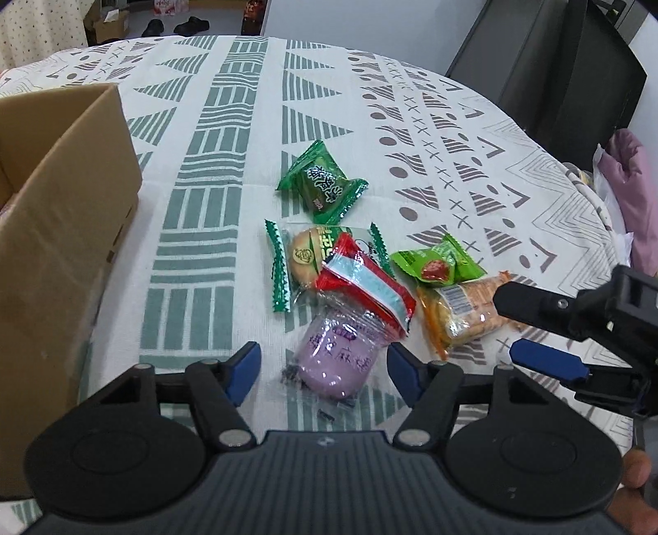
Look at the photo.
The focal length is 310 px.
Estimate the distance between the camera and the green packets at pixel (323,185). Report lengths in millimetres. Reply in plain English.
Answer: It's roughly 205 millimeters from the lens.
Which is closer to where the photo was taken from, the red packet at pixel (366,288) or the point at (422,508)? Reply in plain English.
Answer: The point at (422,508), by the look of it.
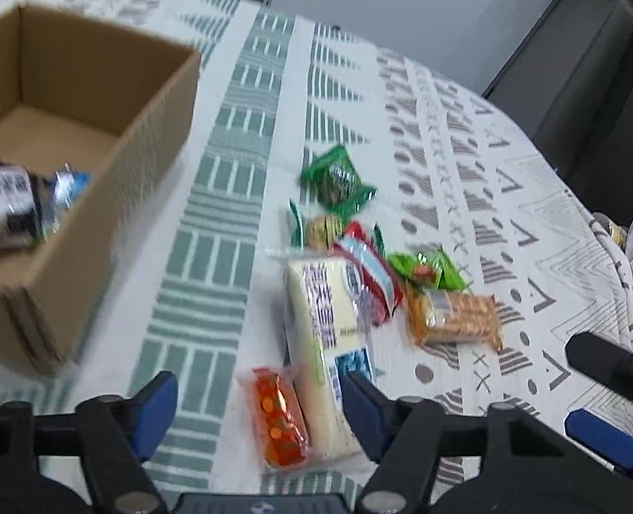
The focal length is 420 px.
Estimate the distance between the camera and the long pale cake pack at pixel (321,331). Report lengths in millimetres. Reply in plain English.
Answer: It's roughly 225 millimeters from the lens.
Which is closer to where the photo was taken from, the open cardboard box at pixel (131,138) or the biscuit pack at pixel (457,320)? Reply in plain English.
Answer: The open cardboard box, by the look of it.
